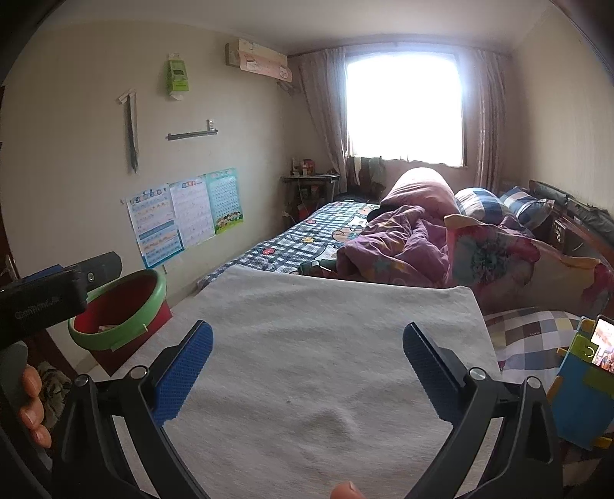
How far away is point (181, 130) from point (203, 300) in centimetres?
177.8

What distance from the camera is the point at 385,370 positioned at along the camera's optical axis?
0.873 ft

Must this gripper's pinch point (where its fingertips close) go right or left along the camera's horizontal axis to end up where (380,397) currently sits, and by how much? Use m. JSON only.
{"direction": "right", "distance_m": 0.084}

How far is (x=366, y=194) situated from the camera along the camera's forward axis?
283.0cm

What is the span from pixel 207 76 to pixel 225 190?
118.8 centimetres

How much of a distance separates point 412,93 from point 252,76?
1854 mm

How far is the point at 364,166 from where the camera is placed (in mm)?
2707

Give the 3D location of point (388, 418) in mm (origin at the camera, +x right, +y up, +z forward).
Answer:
(89, -174, 205)

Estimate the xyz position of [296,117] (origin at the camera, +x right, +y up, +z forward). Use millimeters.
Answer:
(-152, 1916, 2794)

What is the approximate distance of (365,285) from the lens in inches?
17.49

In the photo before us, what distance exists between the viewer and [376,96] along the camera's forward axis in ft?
7.456

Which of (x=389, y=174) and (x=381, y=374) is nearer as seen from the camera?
(x=381, y=374)

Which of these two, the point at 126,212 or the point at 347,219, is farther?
the point at 347,219

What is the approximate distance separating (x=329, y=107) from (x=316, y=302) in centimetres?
285.0

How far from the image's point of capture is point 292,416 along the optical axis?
0.720 feet

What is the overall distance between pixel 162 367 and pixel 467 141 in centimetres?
304.7

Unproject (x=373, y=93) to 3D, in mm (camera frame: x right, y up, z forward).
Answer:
(810, 2013, 2267)

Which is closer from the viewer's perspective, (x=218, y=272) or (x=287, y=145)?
(x=218, y=272)

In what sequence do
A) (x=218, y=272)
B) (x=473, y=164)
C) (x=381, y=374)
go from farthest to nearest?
(x=473, y=164) > (x=218, y=272) > (x=381, y=374)

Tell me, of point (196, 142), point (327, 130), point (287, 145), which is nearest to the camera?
point (196, 142)

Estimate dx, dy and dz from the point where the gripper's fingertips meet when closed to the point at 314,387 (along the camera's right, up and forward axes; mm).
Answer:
(7, -119, 125)

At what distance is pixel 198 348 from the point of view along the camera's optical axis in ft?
0.299

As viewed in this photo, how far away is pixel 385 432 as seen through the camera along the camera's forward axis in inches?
7.43

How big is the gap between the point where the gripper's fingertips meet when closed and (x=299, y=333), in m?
0.228

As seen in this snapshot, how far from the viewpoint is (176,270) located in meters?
1.762

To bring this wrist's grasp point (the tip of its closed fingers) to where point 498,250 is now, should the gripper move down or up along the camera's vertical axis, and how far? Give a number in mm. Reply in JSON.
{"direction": "up", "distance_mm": 62}

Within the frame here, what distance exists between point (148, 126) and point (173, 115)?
9.93 inches
